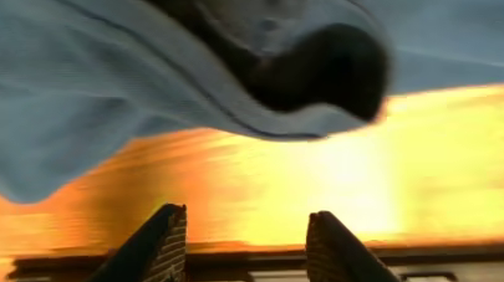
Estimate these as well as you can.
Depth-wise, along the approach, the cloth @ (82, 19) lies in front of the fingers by 0.054 m.
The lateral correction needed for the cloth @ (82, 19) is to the left.
